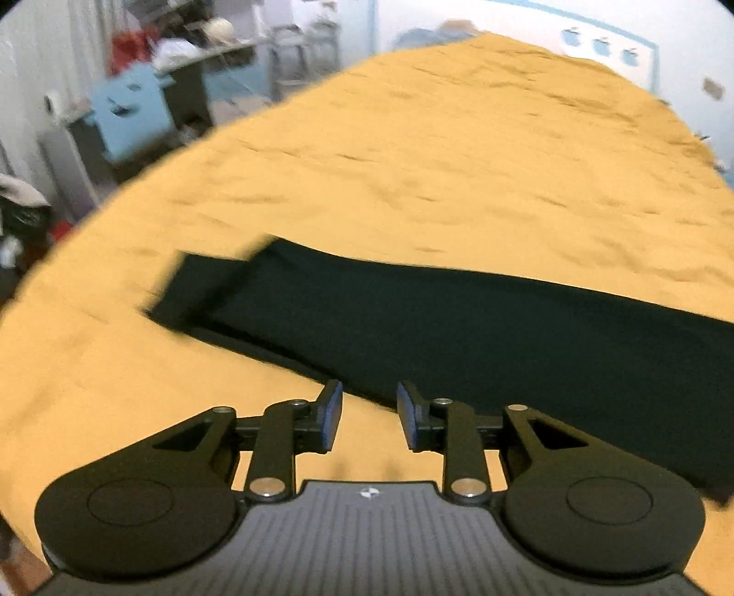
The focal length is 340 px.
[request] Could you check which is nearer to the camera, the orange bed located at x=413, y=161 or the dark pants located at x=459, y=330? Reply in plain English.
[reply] It's the dark pants.
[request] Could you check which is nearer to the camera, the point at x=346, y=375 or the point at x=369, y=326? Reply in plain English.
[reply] It's the point at x=346, y=375.
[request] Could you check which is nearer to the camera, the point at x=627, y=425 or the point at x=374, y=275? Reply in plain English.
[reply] It's the point at x=627, y=425.
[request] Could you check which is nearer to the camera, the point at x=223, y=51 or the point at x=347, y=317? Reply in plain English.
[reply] It's the point at x=347, y=317.
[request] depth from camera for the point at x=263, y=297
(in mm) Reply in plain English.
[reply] Close to 346 millimeters.
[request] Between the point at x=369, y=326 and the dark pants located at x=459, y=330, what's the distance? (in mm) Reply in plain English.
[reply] Approximately 84 millimeters.
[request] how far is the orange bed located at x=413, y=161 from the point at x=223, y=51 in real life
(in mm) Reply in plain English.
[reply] Best guess: 1620 millimeters.
